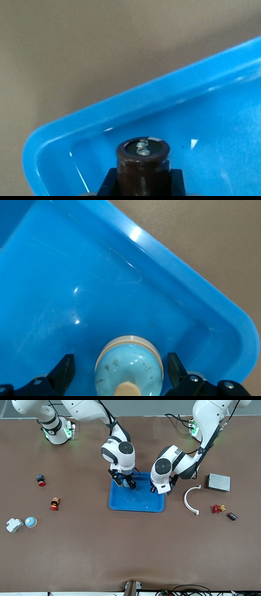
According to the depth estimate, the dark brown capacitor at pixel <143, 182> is 12.6 cm from the camera.
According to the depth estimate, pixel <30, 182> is 19.8 cm from the camera.
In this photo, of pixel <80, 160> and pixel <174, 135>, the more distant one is pixel <80, 160>.
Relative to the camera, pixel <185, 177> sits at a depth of 18.8 cm.
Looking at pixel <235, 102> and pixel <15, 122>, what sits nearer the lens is pixel <235, 102>.
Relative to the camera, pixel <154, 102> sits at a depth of 15.1 cm.
